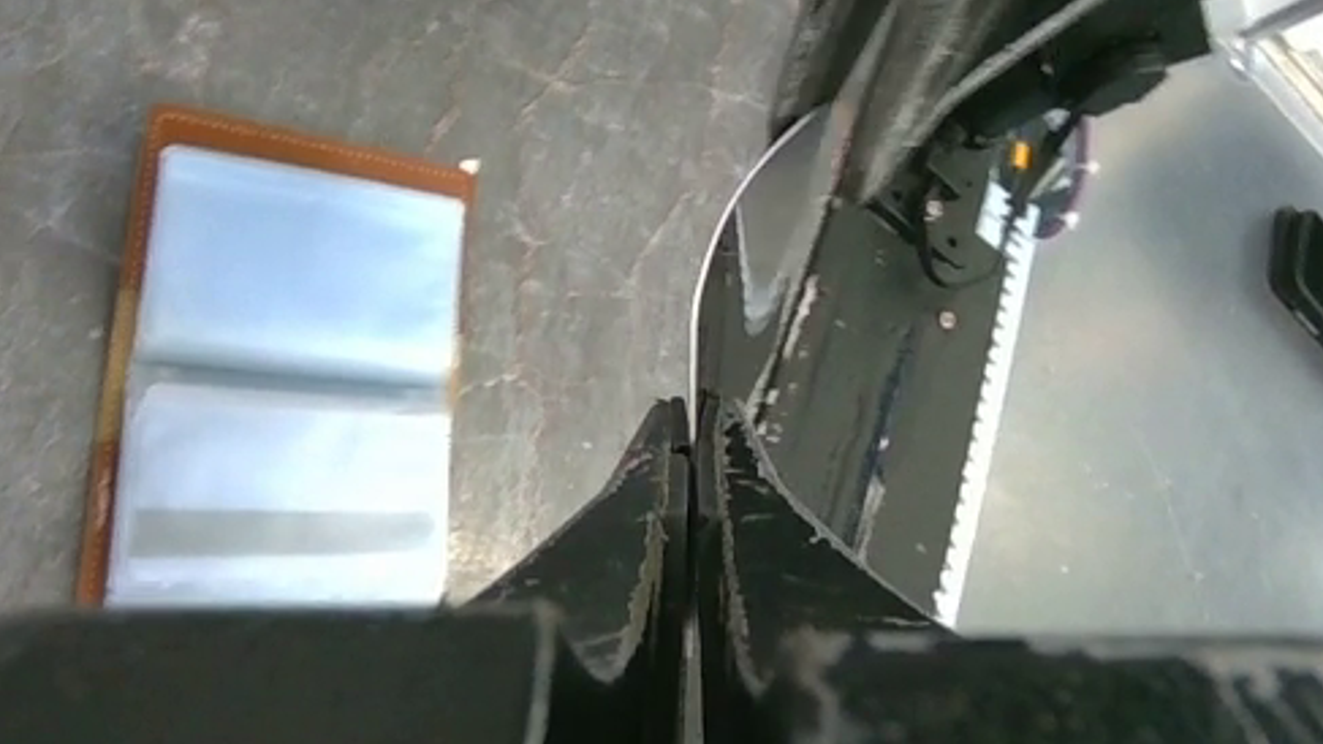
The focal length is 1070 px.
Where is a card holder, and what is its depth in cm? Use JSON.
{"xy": [270, 359], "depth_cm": 31.7}
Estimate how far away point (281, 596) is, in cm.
30.3
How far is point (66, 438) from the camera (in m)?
0.291
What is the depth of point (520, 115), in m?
0.409
